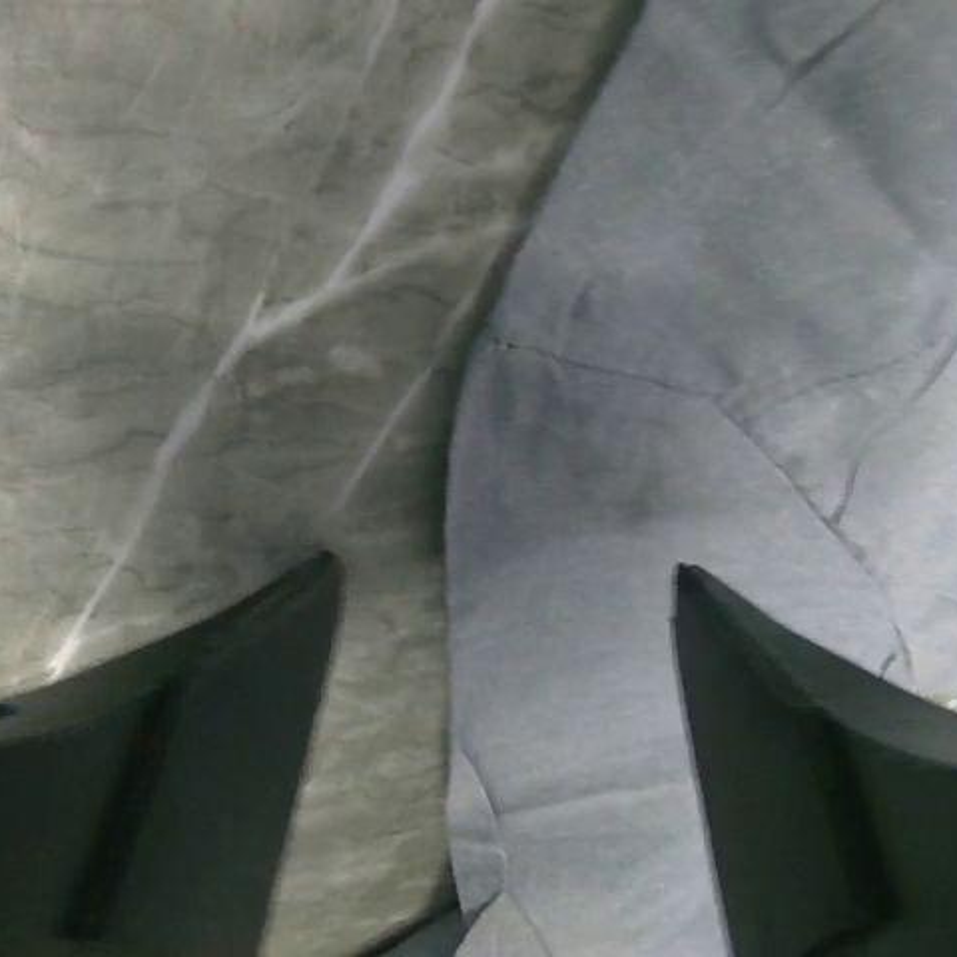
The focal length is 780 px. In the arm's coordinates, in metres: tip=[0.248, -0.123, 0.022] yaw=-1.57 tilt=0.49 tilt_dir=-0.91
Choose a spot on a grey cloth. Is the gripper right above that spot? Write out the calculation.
Grey cloth: pixel (826, 343)
Spot straight below the gripper: (481, 540)
Offset right in the image: about 0.073 m
Offset up in the image: about 0.033 m
Image right, in the arm's axes = (cos(yaw), sin(yaw)) = (cos(-1.57), sin(-1.57)) = (0.001, -1.000)
Image up, in the arm's axes = (-sin(yaw), cos(yaw)) = (1.000, 0.001)
Move = offset right * image right + offset up * image up = 0.073 * (0.001, -1.000) + 0.033 * (1.000, 0.001) = (0.033, -0.073) m
New position = tip + move = (0.248, -0.123) + (0.033, -0.073) = (0.281, -0.196) m
Length of the move = sqrt(0.033^2 + (-0.073)^2) = 0.080 m
Lined up (within 0.02 m)? 0.080 >= 0.02, so no
